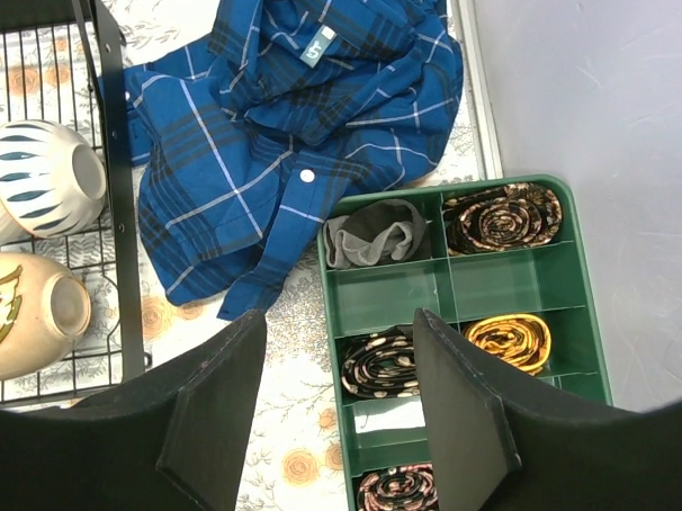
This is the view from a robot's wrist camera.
The sideways correction needed to align the end effector with the striped bowl near (47,173) is 25.4 cm to the left.
The green tray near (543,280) lies ahead of the gripper tips, along the gripper axis, by 20.2 cm.
In the left-right direction, the green tray is displaced from the claw by 21.0 cm to the right.
